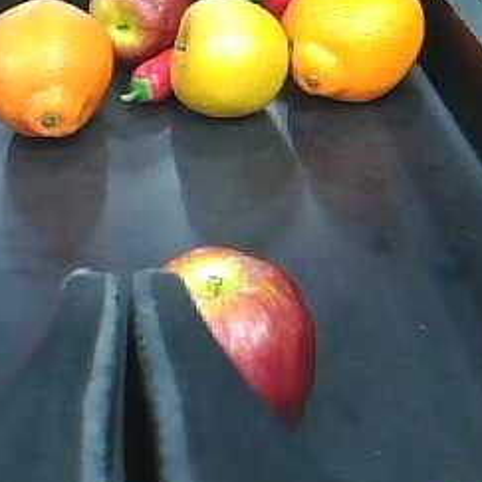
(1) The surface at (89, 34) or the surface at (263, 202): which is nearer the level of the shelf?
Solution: surface at (263, 202)
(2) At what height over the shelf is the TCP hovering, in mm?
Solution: 261
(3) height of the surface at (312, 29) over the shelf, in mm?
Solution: 60
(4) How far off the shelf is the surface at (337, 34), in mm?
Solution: 60
